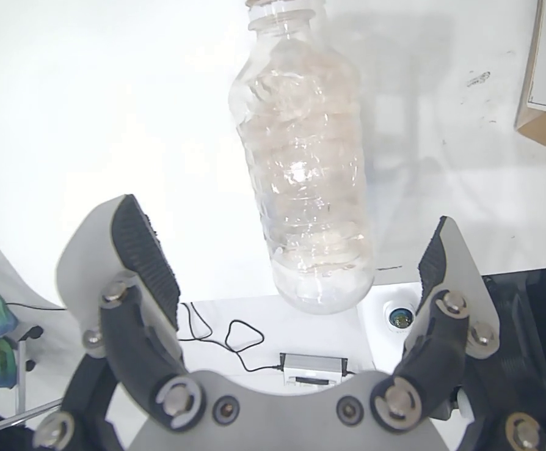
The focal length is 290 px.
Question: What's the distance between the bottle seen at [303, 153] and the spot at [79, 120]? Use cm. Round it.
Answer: 17 cm

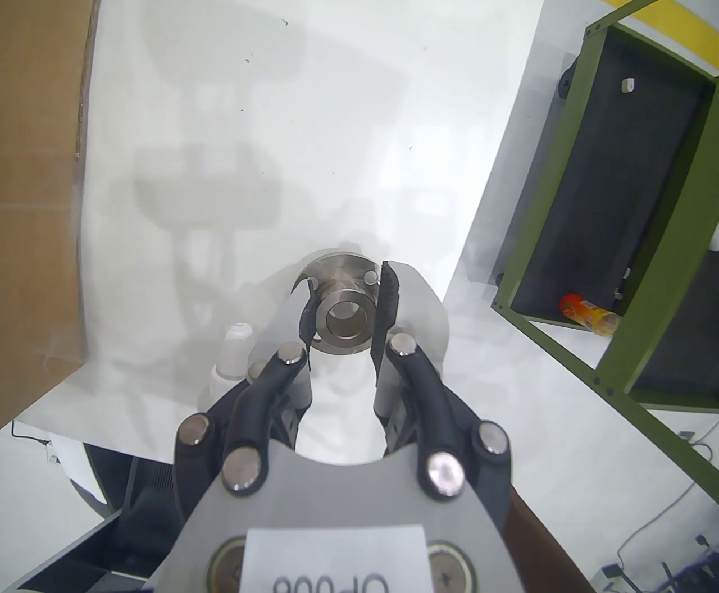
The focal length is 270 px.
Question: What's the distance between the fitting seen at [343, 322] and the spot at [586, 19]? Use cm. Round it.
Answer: 102 cm

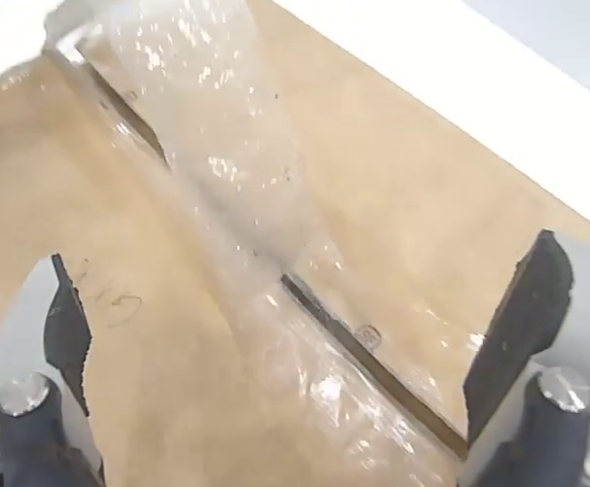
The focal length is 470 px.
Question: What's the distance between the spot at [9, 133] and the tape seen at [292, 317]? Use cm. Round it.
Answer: 18 cm

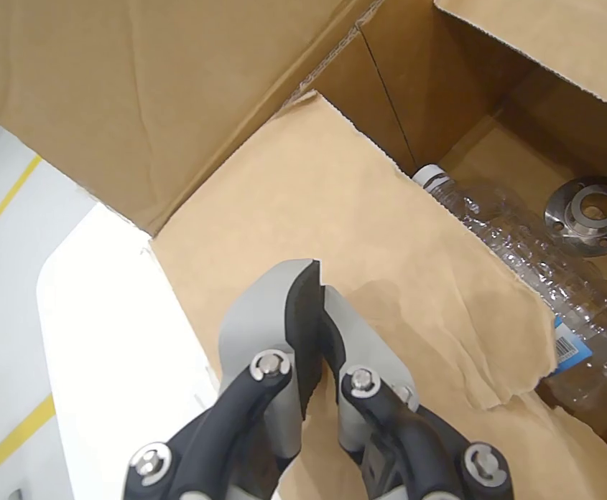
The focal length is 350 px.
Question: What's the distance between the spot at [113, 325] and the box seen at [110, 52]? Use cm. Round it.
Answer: 37 cm

